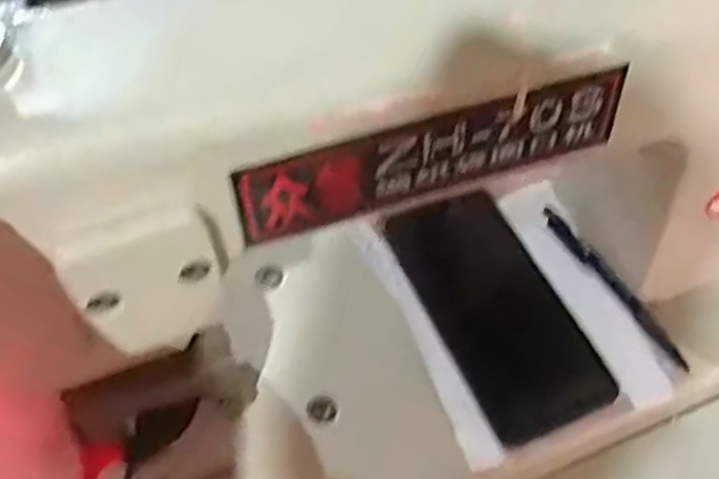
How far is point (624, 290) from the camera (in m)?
0.50
